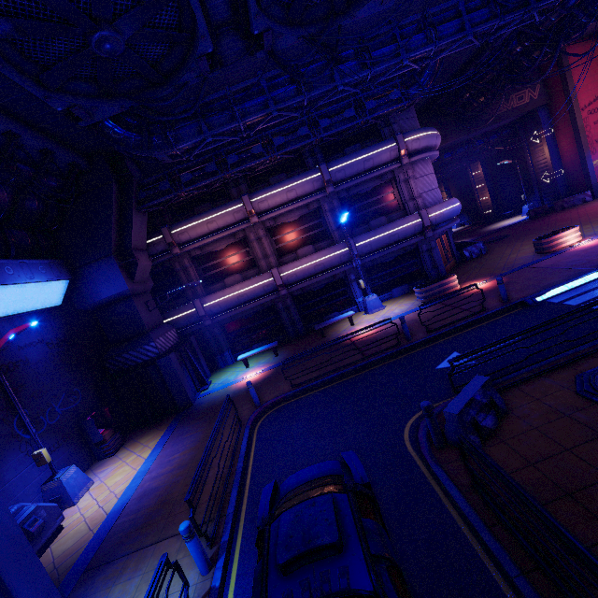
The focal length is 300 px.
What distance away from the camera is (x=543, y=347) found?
29.1 feet

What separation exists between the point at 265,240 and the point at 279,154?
5.15 m

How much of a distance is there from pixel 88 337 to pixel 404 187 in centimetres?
1994

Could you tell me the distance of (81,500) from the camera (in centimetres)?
1016

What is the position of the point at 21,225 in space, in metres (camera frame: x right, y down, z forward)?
(-11.59, -3.07, 12.51)

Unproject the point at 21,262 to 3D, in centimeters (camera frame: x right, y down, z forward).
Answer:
(-1092, -145, 1178)

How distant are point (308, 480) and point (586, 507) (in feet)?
13.7

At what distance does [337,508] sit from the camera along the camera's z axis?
4.20 metres

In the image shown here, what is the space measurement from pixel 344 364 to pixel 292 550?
9.22 m

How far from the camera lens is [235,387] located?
1504 cm

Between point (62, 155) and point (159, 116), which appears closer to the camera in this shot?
point (159, 116)

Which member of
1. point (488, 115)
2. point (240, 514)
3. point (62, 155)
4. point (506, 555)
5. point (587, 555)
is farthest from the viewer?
point (488, 115)

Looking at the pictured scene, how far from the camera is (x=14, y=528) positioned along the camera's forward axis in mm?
5824

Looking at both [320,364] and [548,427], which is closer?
[548,427]

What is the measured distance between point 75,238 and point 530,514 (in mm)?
18113

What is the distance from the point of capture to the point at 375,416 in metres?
8.77

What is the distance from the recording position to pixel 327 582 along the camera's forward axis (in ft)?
10.9

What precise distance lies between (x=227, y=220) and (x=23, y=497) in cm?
1454

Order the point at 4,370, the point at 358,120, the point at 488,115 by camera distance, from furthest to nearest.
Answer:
1. the point at 488,115
2. the point at 358,120
3. the point at 4,370

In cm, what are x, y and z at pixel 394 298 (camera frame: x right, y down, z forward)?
(631, -3, 1969)

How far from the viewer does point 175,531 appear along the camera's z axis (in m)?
7.13

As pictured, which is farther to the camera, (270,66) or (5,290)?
(270,66)

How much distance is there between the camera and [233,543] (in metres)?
6.41
